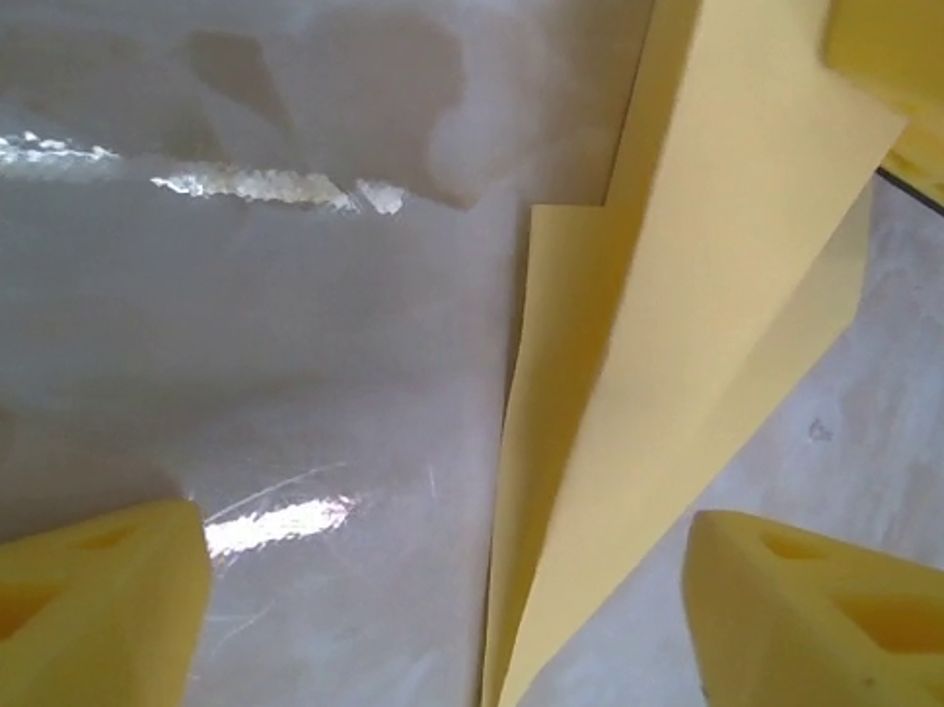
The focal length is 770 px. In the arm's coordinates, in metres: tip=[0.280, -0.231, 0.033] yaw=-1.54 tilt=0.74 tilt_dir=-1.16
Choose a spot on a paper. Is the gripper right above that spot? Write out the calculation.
Paper: at (668, 357)
Spot straight below the gripper: (354, 481)
Error right in the image ≈ 0.058 m
Error up in the image ≈ 0.009 m
Image right, in the arm's axes = (cos(yaw), sin(yaw)) = (cos(-1.54), sin(-1.54)) = (0.031, -1.000)
Image up, in the arm's axes = (-sin(yaw), cos(yaw)) = (1.000, 0.031)
Move = error right * image right + error up * image up = 0.058 * (0.031, -1.000) + 0.009 * (1.000, 0.031) = (0.011, -0.058) m
Target = tip + move = (0.280, -0.231) + (0.011, -0.058) = (0.291, -0.289) m
Length of the move = sqrt(0.011^2 + (-0.058)^2) = 0.059 m
Lined up (within 0.02 m)? 0.059 >= 0.02, so no
